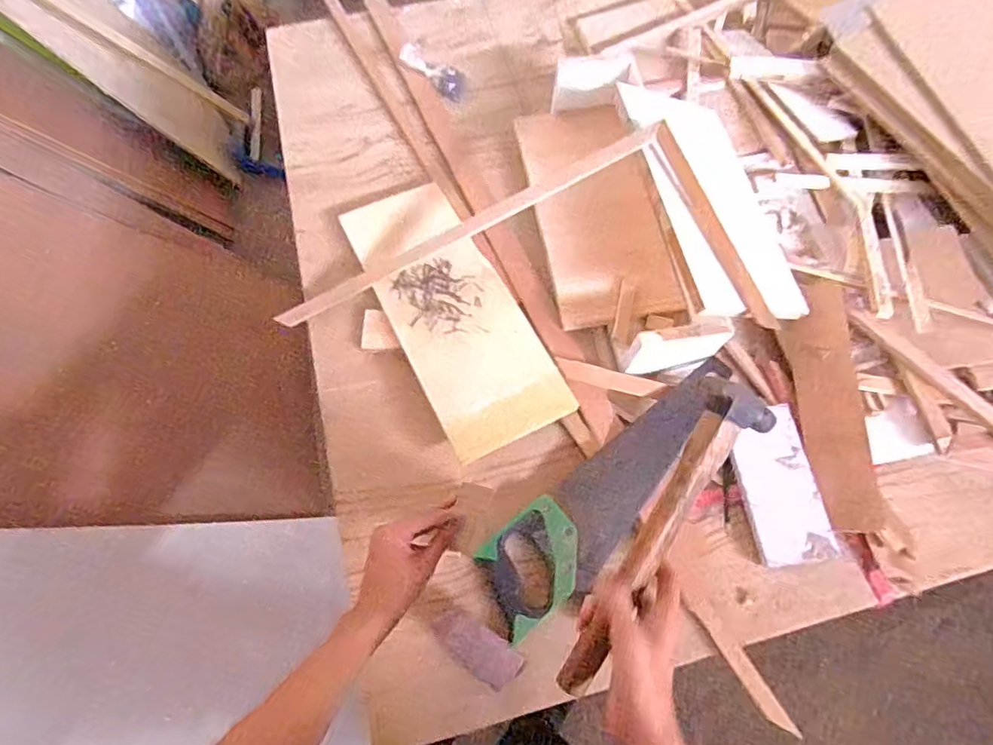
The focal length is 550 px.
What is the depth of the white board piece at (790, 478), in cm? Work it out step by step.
Endpoints: (769, 405), (826, 559)
True size ≈ 21.6 cm
Size in the image = √((826 - 769)² + (559 - 405)²) = 164 px
Distance = focal length · true size / size in the image = 550 · 21.6 / 164 = 72.4 cm
